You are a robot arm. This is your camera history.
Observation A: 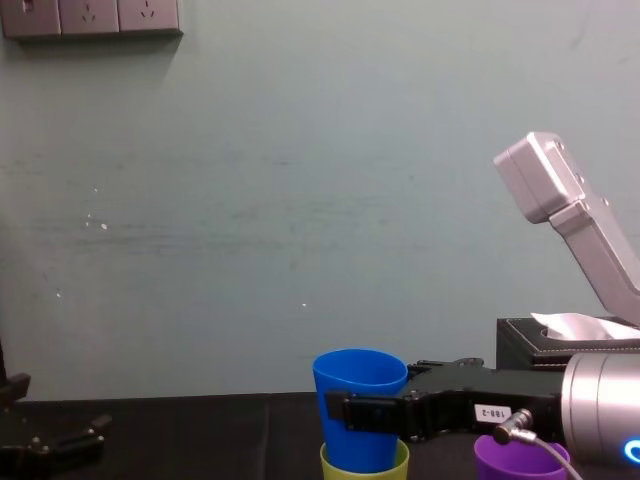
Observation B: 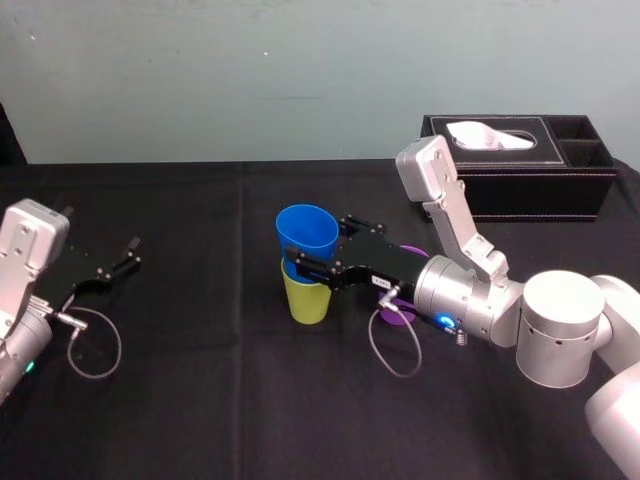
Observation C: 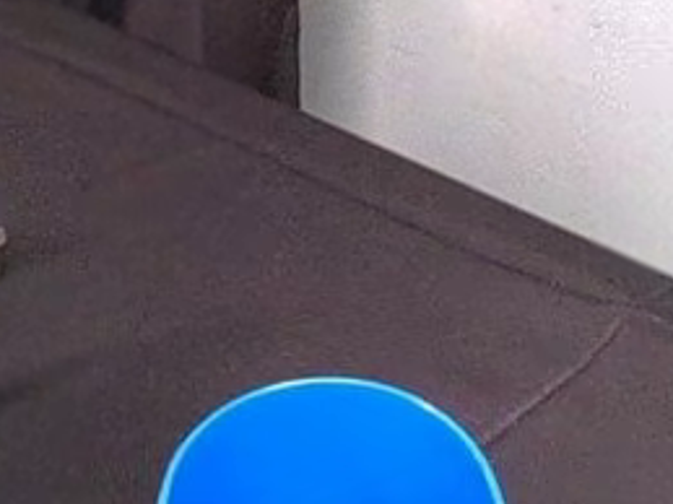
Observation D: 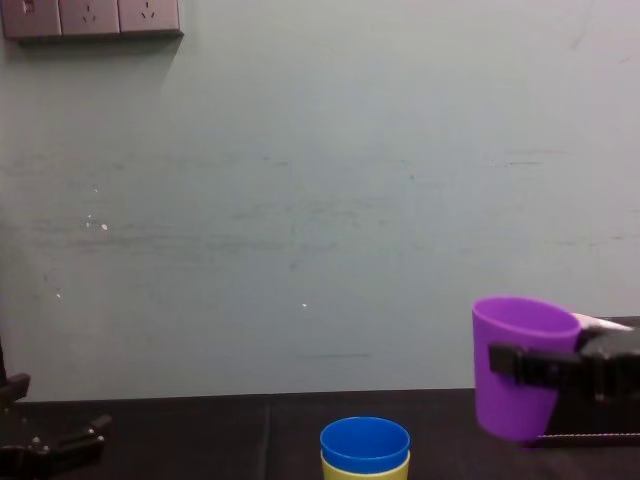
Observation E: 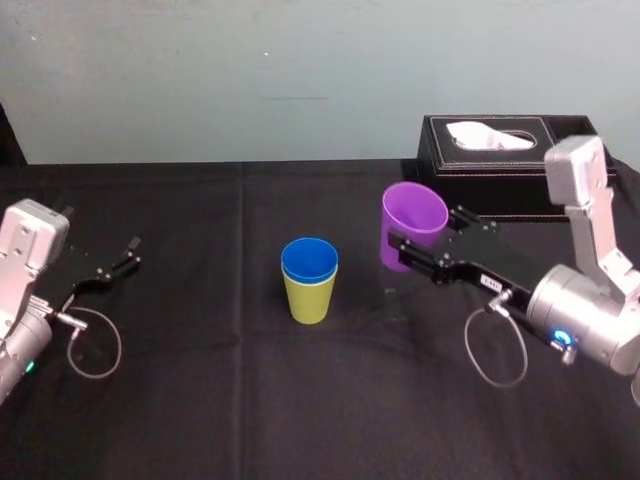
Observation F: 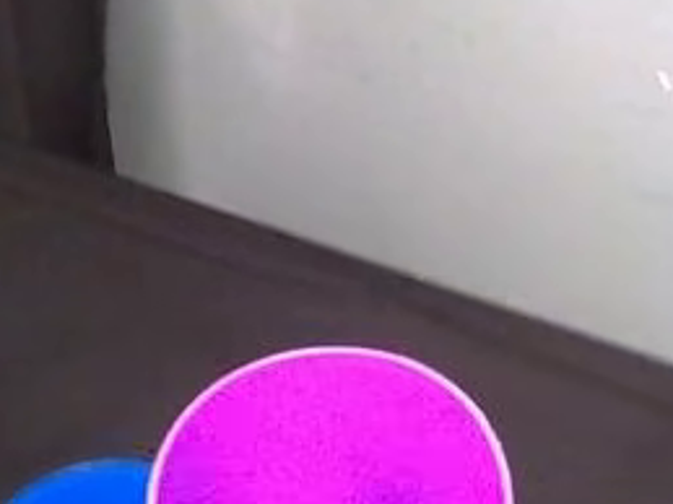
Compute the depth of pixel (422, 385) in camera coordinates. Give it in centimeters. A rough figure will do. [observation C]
approx. 42 cm
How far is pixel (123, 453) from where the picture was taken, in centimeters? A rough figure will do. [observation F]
approx. 46 cm
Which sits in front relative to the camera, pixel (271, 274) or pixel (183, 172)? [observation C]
pixel (271, 274)
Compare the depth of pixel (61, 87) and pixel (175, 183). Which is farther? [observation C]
pixel (61, 87)
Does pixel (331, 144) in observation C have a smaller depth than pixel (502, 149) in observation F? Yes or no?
yes
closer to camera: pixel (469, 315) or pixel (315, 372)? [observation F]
pixel (315, 372)
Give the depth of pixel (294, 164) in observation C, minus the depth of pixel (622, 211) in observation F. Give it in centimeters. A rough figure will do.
-21 cm
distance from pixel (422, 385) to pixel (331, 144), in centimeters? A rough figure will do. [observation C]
approx. 21 cm
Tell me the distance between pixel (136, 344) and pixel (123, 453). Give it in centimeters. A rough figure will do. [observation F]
approx. 9 cm
